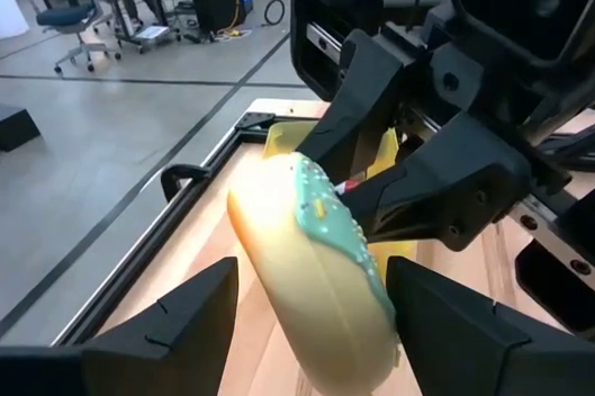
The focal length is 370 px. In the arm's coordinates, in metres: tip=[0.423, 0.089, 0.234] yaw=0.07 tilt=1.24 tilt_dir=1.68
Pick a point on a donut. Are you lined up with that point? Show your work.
Donut: pixel (298, 232)
Spot straight below the gripper: (314, 269)
Offset right in the image ≈ -0.003 m
Offset up in the image ≈ -0.014 m, after correcting for the viewing angle (in raw pixels, the point is above the landing spot)
Image right, in the arm's axes = (cos(yaw), sin(yaw)) = (cos(0.07), sin(0.07)) = (0.998, 0.070)
Image up, in the arm's axes = (-sin(yaw), cos(yaw)) = (-0.070, 0.998)
Move = offset right × image right + offset up × image up = -0.003 × (0.998, 0.070) + (-0.014) × (-0.070, 0.998) = (-0.002, -0.014) m
Target = tip + move = (0.423, 0.089) + (-0.002, -0.014) = (0.421, 0.075) m
Distance to move = √((-0.002)² + (-0.014)²) = 0.014 m
Lined up (within 0.02 m)? 0.014 < 0.02, so yes
